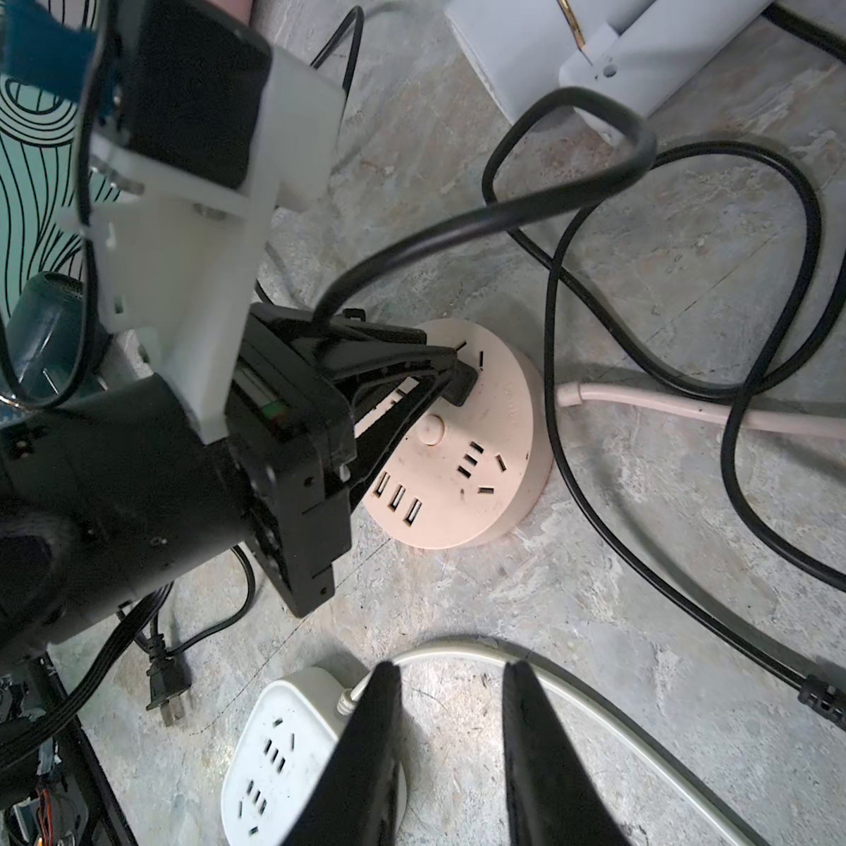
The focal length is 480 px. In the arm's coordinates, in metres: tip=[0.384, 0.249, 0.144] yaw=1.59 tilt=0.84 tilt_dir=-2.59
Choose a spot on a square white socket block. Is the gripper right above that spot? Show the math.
Square white socket block: at (278, 753)
Where the gripper would land: (594, 608)
Offset right in the image ≈ -0.166 m
Offset up in the image ≈ -0.078 m
Image right, in the arm's axes = (cos(yaw), sin(yaw)) = (cos(1.59), sin(1.59)) = (-0.019, 1.000)
Image up, in the arm's axes = (-sin(yaw), cos(yaw)) = (-1.000, -0.019)
Move = offset right · image right + offset up · image up = -0.166 · (-0.019, 1.000) + (-0.078) · (-1.000, -0.019) = (0.081, -0.165) m
Target = tip + move = (0.384, 0.249) + (0.081, -0.165) = (0.465, 0.084) m
Distance to move = √(0.081² + (-0.165)²) = 0.184 m
Lined up (within 0.02 m)? 0.184 ≥ 0.02, so no
